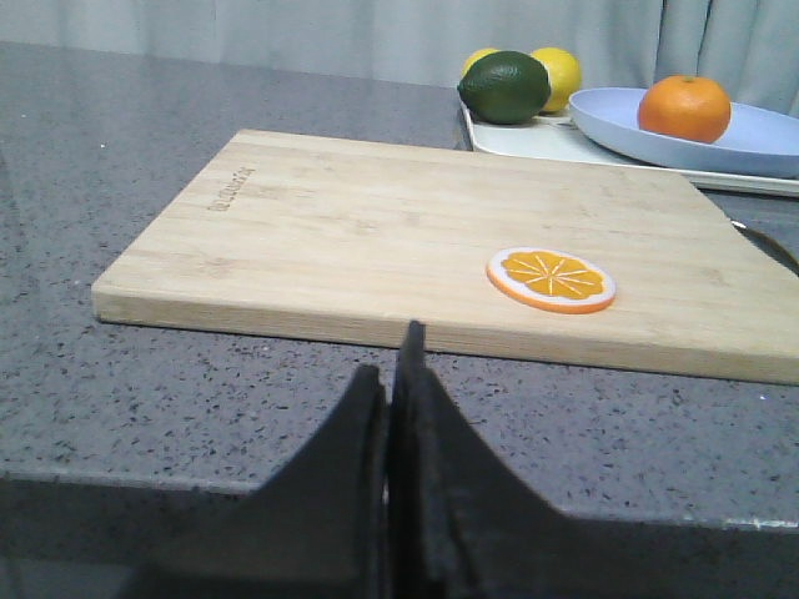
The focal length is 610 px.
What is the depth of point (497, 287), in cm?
27.7
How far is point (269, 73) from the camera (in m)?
0.727
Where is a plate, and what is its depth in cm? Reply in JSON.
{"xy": [764, 131], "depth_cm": 59.7}
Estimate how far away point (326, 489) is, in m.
0.074
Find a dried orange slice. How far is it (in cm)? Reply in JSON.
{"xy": [547, 280], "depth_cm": 28.0}
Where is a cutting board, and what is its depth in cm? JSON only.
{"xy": [303, 236], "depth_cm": 30.5}
